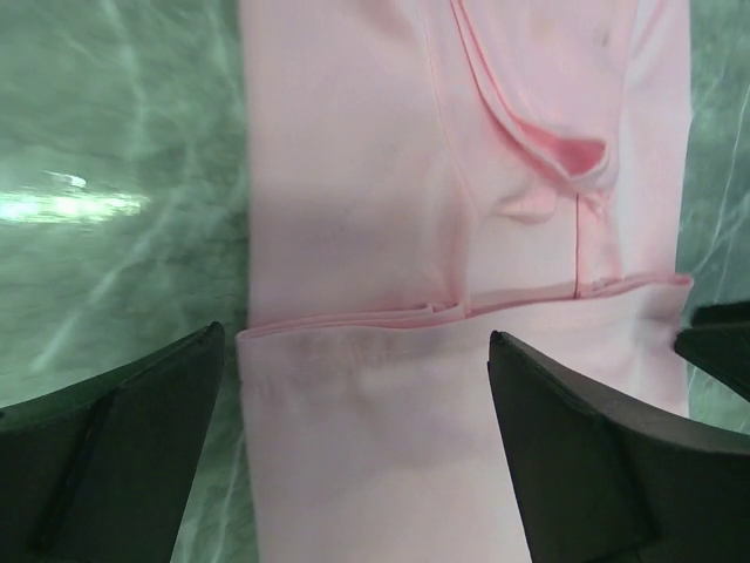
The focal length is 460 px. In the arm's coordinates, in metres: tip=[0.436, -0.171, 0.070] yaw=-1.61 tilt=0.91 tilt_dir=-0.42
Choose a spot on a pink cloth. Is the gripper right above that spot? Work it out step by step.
Pink cloth: at (466, 163)
Going straight down, the gripper lands at: (305, 318)
Error right in the image ≈ 0.080 m
Error up in the image ≈ 0.073 m
Image right, in the arm's axes = (cos(yaw), sin(yaw)) = (cos(-1.61), sin(-1.61)) = (-0.039, -0.999)
Image up, in the arm's axes = (-sin(yaw), cos(yaw)) = (0.999, -0.039)
Move = error right × image right + error up × image up = 0.080 × (-0.039, -0.999) + 0.073 × (0.999, -0.039) = (0.070, -0.083) m
Target = tip + move = (0.436, -0.171) + (0.070, -0.083) = (0.506, -0.254) m
Distance to move = √(0.070² + (-0.083)²) = 0.109 m
Lined up (within 0.02 m)? 0.109 ≥ 0.02, so no
